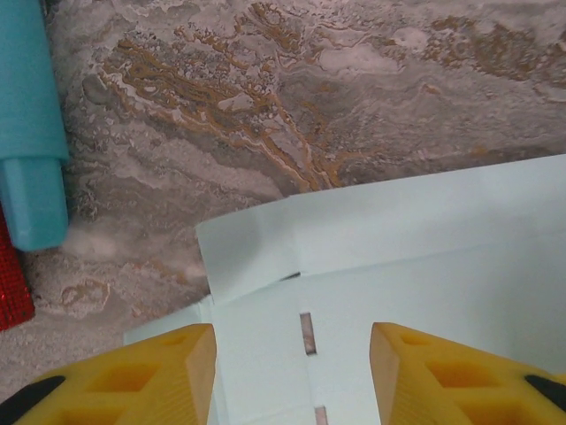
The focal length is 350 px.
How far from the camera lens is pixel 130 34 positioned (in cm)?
16.5

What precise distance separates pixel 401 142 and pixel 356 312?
0.09 m

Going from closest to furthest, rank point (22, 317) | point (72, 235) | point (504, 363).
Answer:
point (504, 363), point (22, 317), point (72, 235)

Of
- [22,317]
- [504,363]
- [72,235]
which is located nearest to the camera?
[504,363]

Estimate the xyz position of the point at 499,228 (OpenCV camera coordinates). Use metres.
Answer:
(0.107, 0.008, 0.174)

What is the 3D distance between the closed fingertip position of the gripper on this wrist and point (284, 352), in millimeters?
79

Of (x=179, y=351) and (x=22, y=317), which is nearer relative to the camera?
(x=179, y=351)

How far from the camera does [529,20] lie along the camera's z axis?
0.583ft

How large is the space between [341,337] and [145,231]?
106 millimetres

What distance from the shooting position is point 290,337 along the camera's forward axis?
165 mm

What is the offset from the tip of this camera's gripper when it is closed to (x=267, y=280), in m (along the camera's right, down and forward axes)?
(-0.011, -0.003, 0.072)

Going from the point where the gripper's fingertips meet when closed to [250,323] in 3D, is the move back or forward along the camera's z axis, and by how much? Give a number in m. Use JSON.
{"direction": "forward", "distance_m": 0.071}

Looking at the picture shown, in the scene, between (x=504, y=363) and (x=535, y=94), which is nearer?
(x=504, y=363)

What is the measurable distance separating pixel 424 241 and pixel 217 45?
139 millimetres

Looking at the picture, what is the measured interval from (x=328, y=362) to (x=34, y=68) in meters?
0.18

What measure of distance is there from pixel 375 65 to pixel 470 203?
0.08 meters

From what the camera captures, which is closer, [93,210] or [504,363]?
[504,363]

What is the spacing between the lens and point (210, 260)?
0.16 meters

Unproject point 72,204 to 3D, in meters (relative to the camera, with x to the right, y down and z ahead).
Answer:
(-0.100, -0.004, 0.161)

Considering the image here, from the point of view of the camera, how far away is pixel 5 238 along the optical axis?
0.14 meters

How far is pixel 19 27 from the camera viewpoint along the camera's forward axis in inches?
5.37

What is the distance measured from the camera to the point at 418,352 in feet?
0.23

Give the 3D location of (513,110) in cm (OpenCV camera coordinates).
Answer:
(11.6, -5.3, 17.6)

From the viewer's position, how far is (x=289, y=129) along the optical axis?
168 mm

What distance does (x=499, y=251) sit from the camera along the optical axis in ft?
0.57

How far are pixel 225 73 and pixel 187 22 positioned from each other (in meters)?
0.03

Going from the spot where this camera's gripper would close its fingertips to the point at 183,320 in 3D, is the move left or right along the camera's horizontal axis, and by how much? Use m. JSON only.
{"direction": "left", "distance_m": 0.049}
